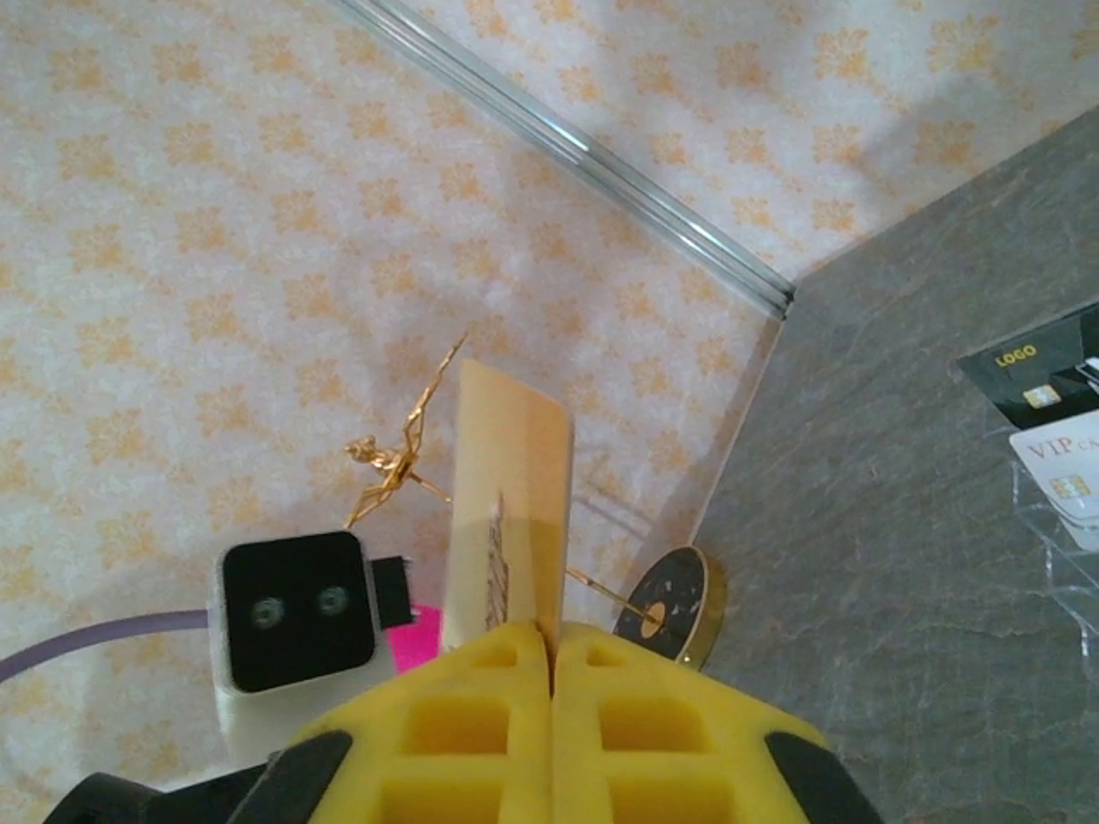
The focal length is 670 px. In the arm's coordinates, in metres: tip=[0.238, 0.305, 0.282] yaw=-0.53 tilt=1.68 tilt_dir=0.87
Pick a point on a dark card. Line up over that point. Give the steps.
Dark card: at (1039, 373)
Going straight down, the gripper lands at: (559, 658)
Offset right in the image ≈ 0.110 m
Offset up in the image ≈ 0.178 m
Image right, in the arm's axes = (cos(yaw), sin(yaw)) = (cos(-0.53), sin(-0.53)) = (0.863, -0.506)
Image up, in the arm's axes = (-sin(yaw), cos(yaw)) = (0.506, 0.863)
Move = offset right × image right + offset up × image up = 0.110 × (0.863, -0.506) + 0.178 × (0.506, 0.863) = (0.185, 0.098) m
New position = tip + move = (0.238, 0.305) + (0.185, 0.098) = (0.423, 0.403) m
Distance to move = √(0.185² + 0.098²) = 0.209 m
Lined up before the move (within 0.02 m)? 0.209 ≥ 0.02, so no
